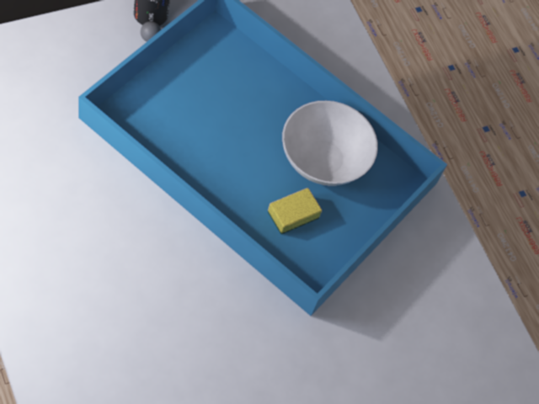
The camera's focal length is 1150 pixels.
[request] From the camera, how far is the ball at column 149, row 30? Measure in meters. Round it.
[reply] 2.3 metres.
[request] Tell me how far into the scene point column 5, row 358 sits, measured from the camera. Measure in meters. Round it.
[reply] 2.0 metres.
[request] Distance of the sponge at column 294, row 210 from the lens? Measure in meters. Round it.
[reply] 2.2 metres.
